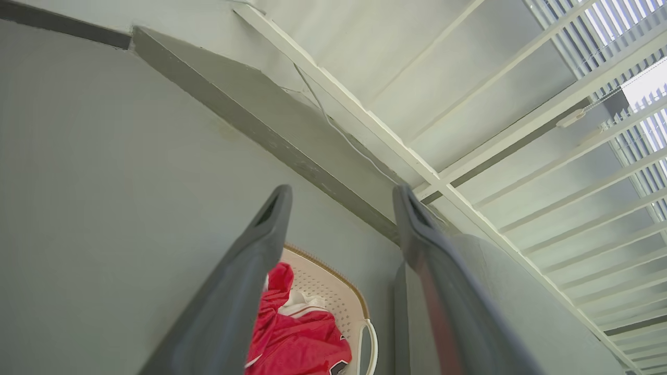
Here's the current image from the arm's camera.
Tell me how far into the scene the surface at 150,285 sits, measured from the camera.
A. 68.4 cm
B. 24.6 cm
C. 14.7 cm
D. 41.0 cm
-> D. 41.0 cm
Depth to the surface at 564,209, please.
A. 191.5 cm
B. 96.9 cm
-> B. 96.9 cm
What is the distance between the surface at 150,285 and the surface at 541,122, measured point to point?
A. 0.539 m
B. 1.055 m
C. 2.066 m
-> B. 1.055 m
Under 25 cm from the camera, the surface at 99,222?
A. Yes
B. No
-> B. No
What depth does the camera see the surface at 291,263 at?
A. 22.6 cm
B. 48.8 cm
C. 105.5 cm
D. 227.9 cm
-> B. 48.8 cm
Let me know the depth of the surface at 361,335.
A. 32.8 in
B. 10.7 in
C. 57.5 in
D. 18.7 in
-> D. 18.7 in
